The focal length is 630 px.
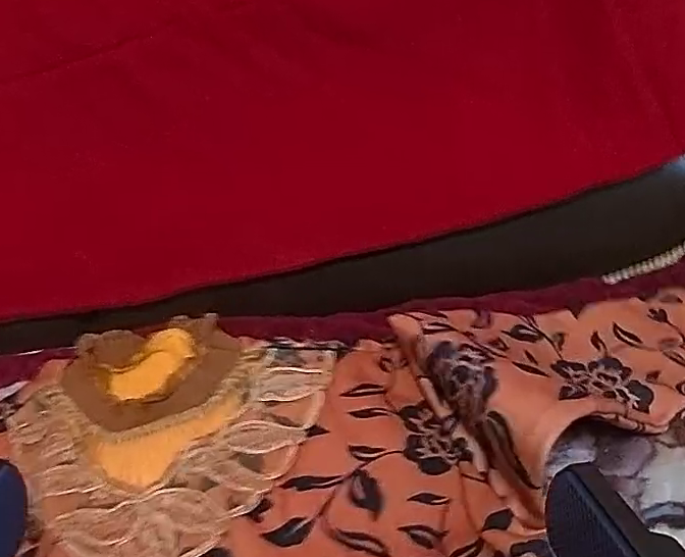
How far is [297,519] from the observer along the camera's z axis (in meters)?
0.32

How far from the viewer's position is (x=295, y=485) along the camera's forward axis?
1.118 ft

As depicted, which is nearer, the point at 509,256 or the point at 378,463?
the point at 378,463

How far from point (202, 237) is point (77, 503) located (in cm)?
28.6

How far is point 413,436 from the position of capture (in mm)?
361

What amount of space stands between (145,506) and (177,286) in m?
0.27

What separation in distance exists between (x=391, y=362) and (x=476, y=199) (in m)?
0.19

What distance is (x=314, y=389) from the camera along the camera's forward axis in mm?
406

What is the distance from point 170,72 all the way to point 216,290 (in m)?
0.22

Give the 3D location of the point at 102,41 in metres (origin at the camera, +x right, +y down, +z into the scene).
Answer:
(-0.241, -0.243, 0.574)

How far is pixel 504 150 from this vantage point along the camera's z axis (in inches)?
21.30

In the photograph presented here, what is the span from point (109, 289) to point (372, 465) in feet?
1.11

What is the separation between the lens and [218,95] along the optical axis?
564 mm

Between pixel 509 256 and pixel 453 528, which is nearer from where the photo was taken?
pixel 453 528

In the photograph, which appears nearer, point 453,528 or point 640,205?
point 453,528

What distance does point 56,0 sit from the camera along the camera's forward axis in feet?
1.86

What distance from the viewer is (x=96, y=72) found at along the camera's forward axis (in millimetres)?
575

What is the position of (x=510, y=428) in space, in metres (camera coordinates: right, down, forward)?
(0.086, 0.076, 0.304)

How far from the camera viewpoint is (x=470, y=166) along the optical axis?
54.3 centimetres

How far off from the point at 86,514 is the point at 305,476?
0.435 feet

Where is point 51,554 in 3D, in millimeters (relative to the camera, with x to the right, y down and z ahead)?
(-164, 162, 309)
